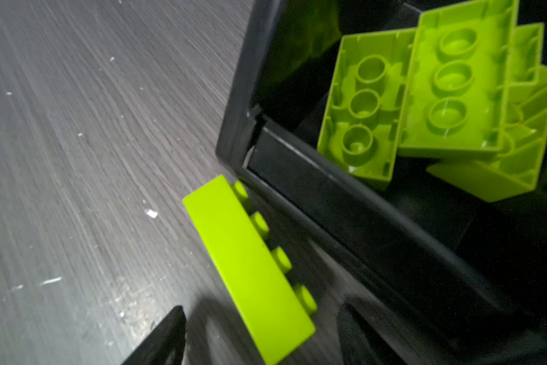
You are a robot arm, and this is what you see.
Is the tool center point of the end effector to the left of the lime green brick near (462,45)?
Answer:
Yes.
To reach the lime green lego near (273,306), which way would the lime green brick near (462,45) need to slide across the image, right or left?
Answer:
Left.
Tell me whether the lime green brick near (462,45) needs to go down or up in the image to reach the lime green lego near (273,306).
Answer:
Down.
